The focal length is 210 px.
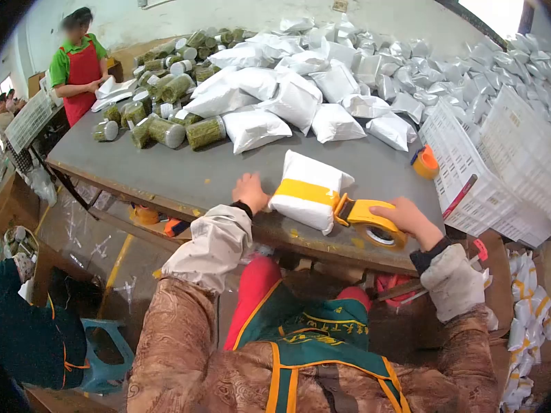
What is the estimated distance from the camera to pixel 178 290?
10.17 inches

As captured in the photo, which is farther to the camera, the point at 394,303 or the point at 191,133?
the point at 394,303

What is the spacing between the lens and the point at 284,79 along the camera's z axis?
61.8 cm

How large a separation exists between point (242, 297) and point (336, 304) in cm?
30.4

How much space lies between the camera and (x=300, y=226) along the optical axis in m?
0.518

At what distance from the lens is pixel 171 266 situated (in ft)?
0.952

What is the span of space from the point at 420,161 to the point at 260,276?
72.3cm

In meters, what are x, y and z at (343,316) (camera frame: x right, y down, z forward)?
(0.209, 0.341, 0.568)

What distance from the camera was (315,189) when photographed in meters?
0.489

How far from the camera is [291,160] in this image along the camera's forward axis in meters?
0.551

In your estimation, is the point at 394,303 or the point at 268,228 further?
the point at 394,303

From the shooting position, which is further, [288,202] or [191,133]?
[191,133]

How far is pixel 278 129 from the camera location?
25.07 inches

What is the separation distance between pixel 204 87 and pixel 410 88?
112.9 centimetres

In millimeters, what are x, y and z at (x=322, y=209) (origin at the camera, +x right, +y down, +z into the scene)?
(104, 7, 462)

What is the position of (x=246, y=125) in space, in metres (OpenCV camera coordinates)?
(-0.089, -0.249, 0.611)

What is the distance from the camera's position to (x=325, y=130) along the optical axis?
65.7 cm

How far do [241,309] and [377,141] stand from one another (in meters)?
0.780

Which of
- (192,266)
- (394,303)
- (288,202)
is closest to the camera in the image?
(192,266)

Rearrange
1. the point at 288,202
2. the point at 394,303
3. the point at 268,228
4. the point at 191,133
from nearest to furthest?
the point at 288,202
the point at 268,228
the point at 191,133
the point at 394,303

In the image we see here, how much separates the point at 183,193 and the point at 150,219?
1.467 ft

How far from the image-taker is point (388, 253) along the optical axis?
0.502 m

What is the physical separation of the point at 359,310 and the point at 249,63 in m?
0.929
